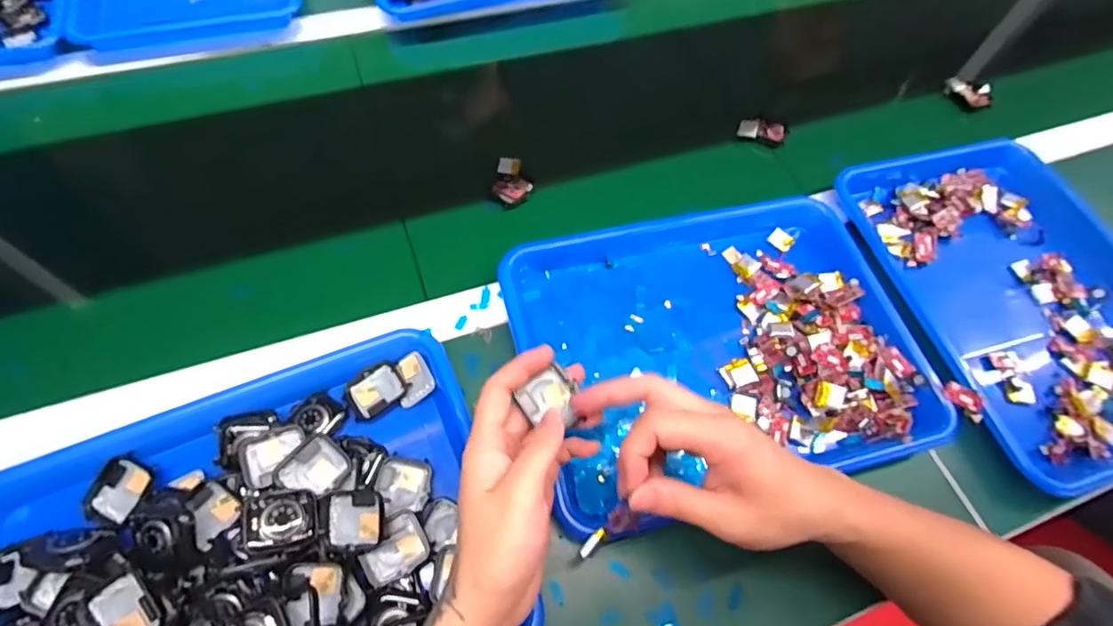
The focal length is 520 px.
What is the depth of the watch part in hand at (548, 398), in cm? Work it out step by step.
Opposite edges: (514, 392), (576, 421)
True span ≈ 4.5 cm
Span in pixels = √((576 − 514)² + (421 − 392)²) = 68 px
Distance from the camera = focal length × true span ÷ span in pixels = 520 × 4.5 ÷ 68 = 34.4 cm
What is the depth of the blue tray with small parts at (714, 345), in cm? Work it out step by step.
Opposite edges: (555, 511), (956, 410)
True span ≈ 34.7 cm
Span in pixels = √((956 − 555)² + (511 − 410)²) = 414 px
Distance from the camera = focal length × true span ÷ span in pixels = 520 × 34.7 ÷ 414 = 43.6 cm
